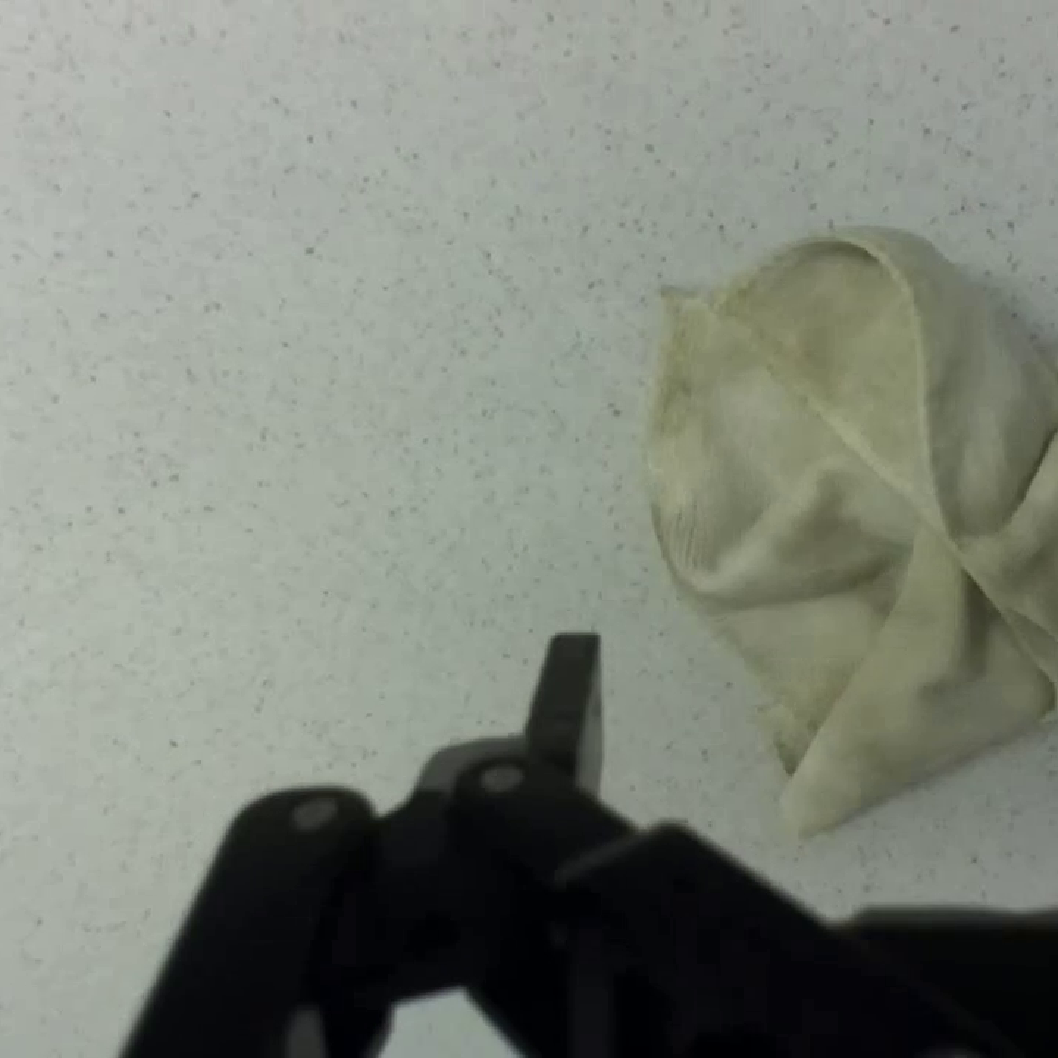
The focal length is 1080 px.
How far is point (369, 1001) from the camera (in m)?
0.11
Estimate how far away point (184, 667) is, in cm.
35.2
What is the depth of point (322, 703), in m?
0.36
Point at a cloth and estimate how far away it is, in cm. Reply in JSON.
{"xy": [957, 523], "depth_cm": 27.4}
